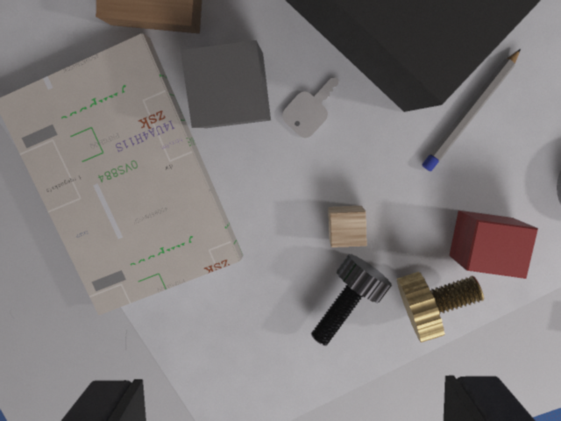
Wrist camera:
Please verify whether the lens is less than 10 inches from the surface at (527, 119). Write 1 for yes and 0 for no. 0
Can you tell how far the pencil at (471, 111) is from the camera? 12.8 inches
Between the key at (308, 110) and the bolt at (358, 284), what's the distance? 5.1 inches
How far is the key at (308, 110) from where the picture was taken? 13.1 inches
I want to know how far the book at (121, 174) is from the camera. 13.2 inches
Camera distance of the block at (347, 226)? 12.8 inches
